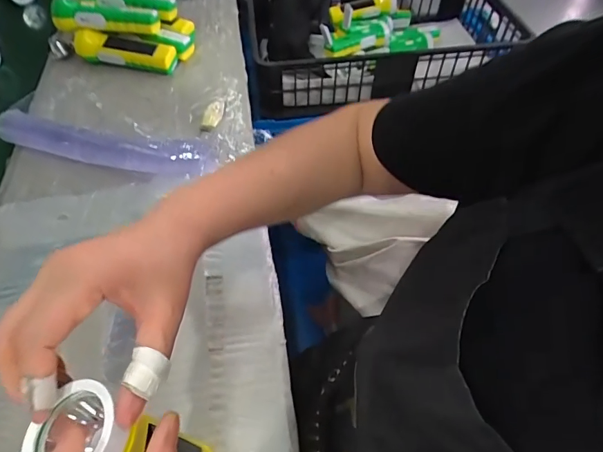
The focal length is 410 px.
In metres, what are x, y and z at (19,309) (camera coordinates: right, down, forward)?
(-0.147, 0.044, 0.211)

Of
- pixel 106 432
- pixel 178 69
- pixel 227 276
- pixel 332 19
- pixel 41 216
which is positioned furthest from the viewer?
pixel 332 19

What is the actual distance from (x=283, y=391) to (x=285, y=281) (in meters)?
0.870

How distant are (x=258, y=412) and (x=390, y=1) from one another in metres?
1.167

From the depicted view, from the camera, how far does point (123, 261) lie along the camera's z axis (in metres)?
0.227

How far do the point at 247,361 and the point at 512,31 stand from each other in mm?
955

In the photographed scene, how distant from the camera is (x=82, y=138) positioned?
1.745 ft

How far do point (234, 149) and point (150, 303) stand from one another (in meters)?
0.275

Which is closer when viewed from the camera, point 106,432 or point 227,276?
point 106,432

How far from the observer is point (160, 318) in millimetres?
233

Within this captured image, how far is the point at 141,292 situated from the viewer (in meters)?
0.231

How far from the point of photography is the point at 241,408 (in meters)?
0.368

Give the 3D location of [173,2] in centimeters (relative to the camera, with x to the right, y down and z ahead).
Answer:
(-21.1, -36.7, 66.8)

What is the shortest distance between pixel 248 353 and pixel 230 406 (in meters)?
0.049

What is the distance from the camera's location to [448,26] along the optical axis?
112.6 cm

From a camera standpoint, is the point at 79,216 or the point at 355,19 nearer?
the point at 79,216

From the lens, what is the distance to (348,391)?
40.6 centimetres

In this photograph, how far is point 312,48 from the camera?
3.570 ft

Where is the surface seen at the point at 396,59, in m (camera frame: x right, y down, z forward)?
(0.192, -0.337, 0.842)

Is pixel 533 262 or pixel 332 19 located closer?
pixel 533 262

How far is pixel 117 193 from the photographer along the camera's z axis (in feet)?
1.703

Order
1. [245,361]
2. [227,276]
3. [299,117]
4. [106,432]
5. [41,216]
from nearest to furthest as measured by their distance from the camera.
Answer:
1. [106,432]
2. [245,361]
3. [227,276]
4. [41,216]
5. [299,117]

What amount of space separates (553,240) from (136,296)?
22.0 cm
